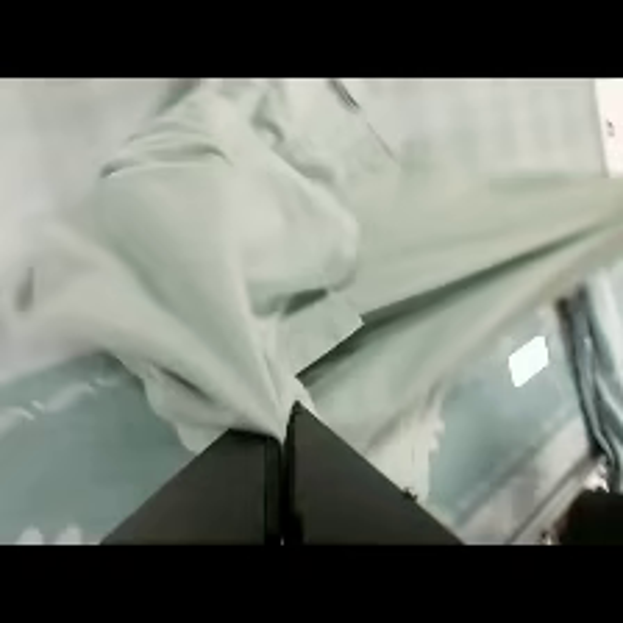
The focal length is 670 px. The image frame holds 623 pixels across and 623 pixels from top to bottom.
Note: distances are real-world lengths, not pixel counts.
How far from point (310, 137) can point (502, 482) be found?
372 mm

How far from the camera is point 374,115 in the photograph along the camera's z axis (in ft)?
1.690

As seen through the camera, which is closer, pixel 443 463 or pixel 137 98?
pixel 137 98

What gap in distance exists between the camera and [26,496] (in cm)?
32.4

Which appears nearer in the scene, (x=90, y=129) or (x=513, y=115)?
(x=90, y=129)

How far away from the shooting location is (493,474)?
0.614 m

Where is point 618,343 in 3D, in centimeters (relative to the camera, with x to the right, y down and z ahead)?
(38.4, 2.5, 78.1)

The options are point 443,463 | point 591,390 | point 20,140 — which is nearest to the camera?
point 20,140

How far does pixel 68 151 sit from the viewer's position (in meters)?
0.344

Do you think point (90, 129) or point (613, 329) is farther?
point (613, 329)

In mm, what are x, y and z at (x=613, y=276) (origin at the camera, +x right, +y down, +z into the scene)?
(386, -54, 797)

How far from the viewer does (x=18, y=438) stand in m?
0.323

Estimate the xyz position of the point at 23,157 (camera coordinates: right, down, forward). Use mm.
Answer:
(-131, -81, 328)

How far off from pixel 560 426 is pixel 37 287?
0.579 m

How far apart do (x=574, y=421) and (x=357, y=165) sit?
0.424m

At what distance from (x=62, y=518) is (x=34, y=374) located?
74 millimetres

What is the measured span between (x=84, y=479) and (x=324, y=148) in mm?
270

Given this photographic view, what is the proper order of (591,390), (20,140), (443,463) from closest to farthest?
1. (20,140)
2. (443,463)
3. (591,390)

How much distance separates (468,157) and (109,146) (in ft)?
1.203

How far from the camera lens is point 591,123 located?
81.5 cm

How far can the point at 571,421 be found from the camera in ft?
2.397

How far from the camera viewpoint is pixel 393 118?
0.534m

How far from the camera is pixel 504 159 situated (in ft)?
2.165
